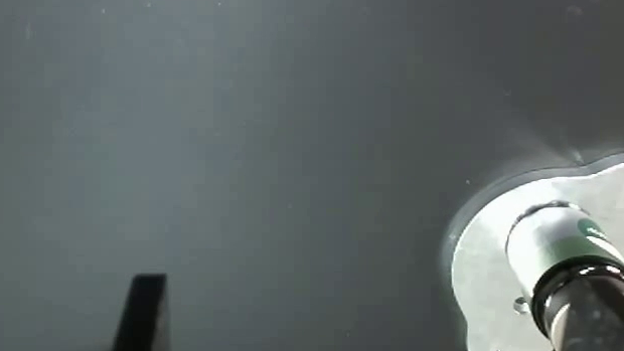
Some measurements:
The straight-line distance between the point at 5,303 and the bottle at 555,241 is 17.6 inches.
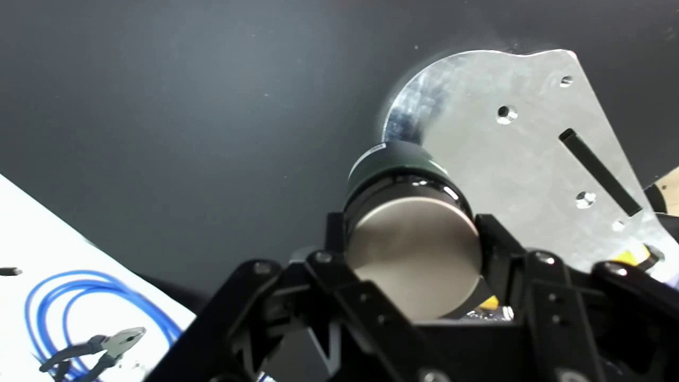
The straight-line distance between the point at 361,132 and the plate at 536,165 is 5.7 inches.
